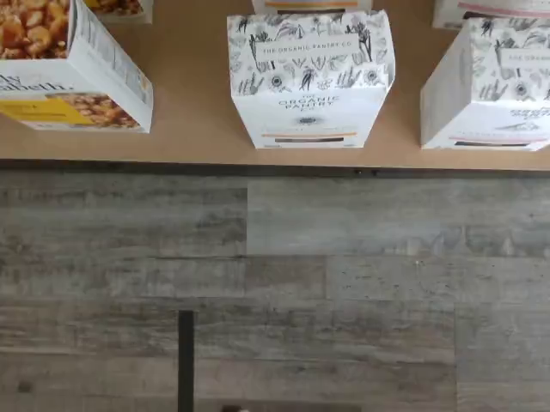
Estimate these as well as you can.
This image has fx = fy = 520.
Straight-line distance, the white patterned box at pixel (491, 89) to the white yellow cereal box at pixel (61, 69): 32 centimetres.
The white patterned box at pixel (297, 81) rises 19 centimetres from the shelf.
